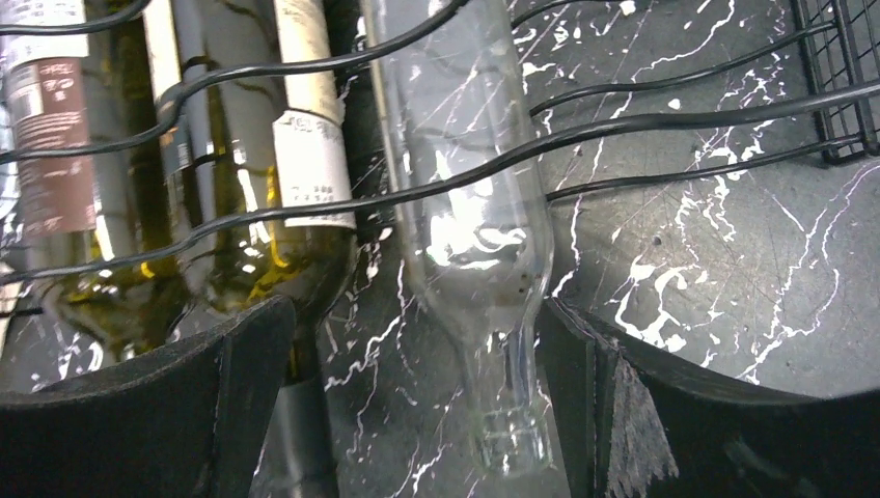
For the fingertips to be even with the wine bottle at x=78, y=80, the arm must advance 10.7 cm.
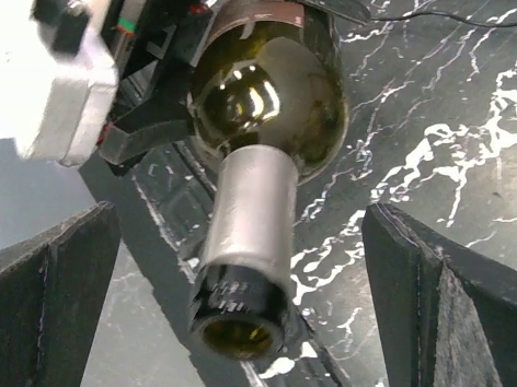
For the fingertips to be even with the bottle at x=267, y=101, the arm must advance 5.2 cm.
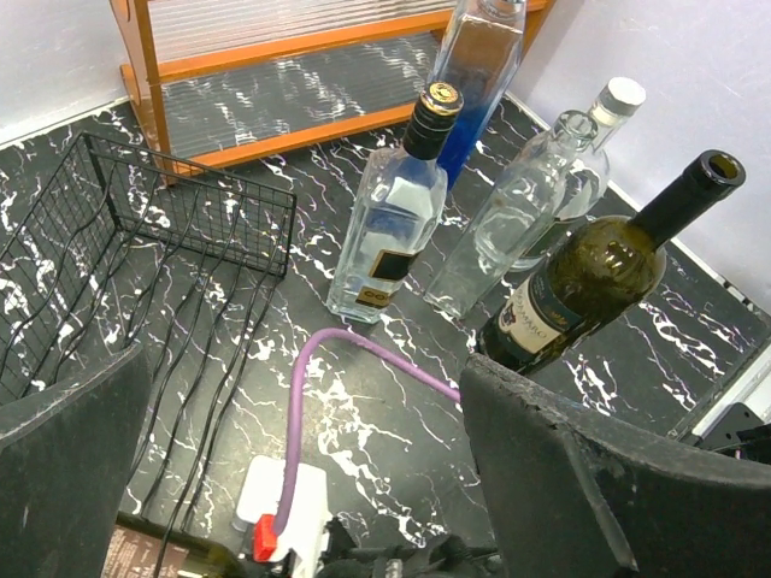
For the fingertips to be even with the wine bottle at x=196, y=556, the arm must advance 1.1 cm.
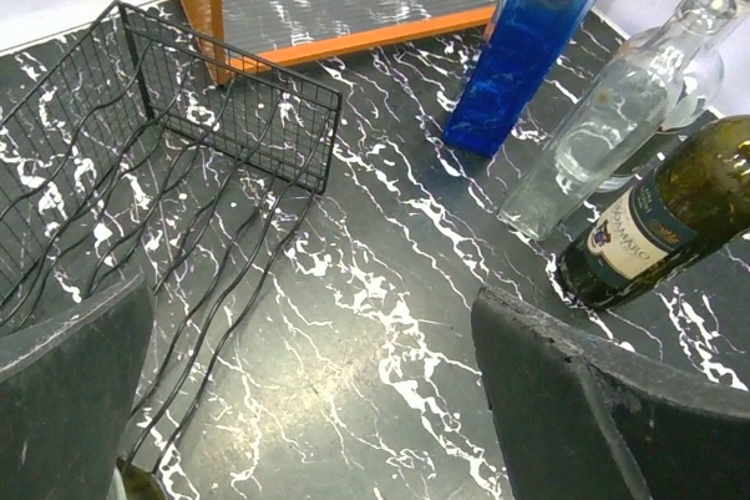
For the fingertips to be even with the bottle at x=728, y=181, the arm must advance 16.1 cm.
